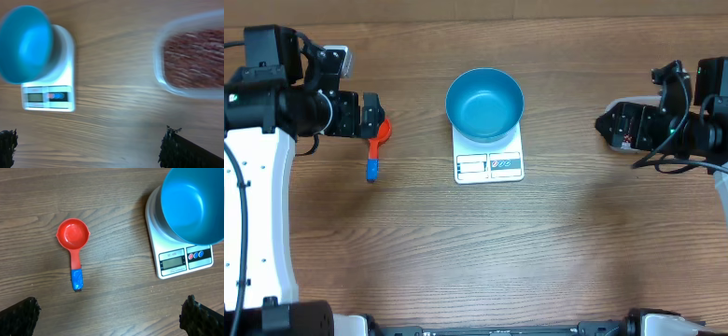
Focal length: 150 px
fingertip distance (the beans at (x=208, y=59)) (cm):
23.6
